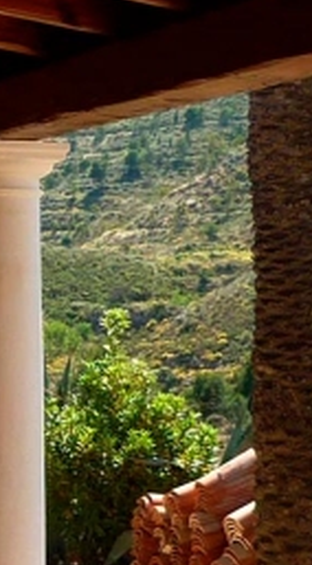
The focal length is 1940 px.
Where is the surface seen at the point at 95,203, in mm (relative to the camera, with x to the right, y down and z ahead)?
(-1202, -1571, 38587)

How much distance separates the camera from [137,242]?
3648 centimetres

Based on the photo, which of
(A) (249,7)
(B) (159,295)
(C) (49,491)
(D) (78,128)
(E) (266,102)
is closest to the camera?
(A) (249,7)

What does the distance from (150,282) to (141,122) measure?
853 centimetres

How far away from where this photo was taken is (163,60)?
7.39 metres

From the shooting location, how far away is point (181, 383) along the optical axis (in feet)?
99.4

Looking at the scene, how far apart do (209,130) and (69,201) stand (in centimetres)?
327

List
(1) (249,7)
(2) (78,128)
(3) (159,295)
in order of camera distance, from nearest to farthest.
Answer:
(1) (249,7), (2) (78,128), (3) (159,295)

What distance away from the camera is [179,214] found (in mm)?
37052

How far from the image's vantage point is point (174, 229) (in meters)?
36.6

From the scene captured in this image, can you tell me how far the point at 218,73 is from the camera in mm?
6953

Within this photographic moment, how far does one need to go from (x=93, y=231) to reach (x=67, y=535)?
69.6 ft

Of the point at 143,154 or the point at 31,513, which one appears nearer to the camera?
the point at 31,513

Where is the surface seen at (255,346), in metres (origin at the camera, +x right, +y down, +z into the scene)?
(0.62, 0.40, 12.06)

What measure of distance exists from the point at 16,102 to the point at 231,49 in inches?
83.2

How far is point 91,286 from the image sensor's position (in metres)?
34.9

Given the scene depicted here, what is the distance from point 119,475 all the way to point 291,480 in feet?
15.6

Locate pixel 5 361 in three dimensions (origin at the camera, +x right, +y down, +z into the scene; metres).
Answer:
(-0.74, 0.39, 9.46)

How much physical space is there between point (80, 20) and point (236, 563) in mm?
6825

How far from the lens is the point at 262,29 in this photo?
21.9 feet

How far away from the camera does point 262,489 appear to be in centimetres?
1187

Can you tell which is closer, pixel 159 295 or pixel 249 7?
pixel 249 7
